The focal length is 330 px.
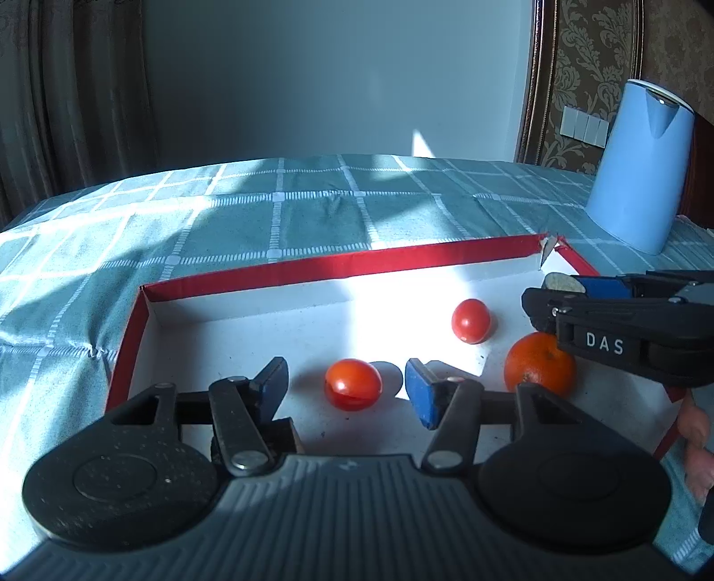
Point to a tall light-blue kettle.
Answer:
(633, 165)

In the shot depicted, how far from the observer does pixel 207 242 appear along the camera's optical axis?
0.284 m

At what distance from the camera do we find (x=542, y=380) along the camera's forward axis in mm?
144

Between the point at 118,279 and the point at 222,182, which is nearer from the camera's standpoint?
the point at 118,279

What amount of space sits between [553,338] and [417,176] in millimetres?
333

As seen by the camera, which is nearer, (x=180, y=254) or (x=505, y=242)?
(x=505, y=242)

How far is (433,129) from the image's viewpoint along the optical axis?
2.943ft

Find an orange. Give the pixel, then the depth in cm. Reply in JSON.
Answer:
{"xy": [537, 368], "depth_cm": 14.6}

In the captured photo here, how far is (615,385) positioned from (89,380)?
0.343m

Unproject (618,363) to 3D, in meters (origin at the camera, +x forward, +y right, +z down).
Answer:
(0.101, 0.112, 0.033)

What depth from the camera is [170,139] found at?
0.977 m

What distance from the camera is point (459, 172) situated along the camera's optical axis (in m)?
0.461

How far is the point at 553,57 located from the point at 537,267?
2.596 feet

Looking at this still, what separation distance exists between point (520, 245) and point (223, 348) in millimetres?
233

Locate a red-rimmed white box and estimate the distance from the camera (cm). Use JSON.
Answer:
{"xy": [312, 268], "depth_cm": 20.8}

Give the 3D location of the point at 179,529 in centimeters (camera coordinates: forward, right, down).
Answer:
(3.8, -2.7, 4.0)

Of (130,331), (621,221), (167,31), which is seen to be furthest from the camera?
(167,31)

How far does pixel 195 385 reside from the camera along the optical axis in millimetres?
164

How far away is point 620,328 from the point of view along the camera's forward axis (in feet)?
0.329

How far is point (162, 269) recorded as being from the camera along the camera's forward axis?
24.9cm
